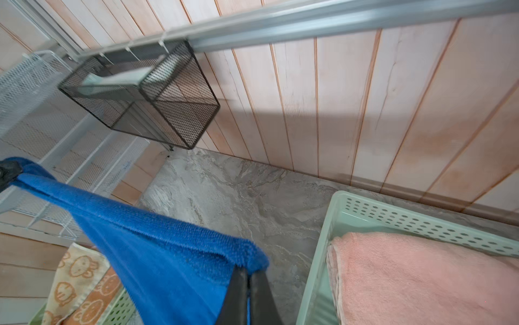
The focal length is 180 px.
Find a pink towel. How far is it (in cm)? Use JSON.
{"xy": [401, 279], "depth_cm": 32.2}
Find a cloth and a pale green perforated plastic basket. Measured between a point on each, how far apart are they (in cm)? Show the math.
Cloth: at (83, 265), depth: about 48.4 cm
Pale green perforated plastic basket: at (355, 213), depth: about 40.1 cm
Gap in the image plane: about 69.3 cm
Depth gap = 48.4 - 40.1 = 8.3 cm
Total distance = sqrt(gap in the image plane^2 + depth gap^2) = sqrt(69.3^2 + 8.3^2) = 69.8 cm
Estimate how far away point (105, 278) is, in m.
0.49
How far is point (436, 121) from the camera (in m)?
0.26
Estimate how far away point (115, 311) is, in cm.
41.9
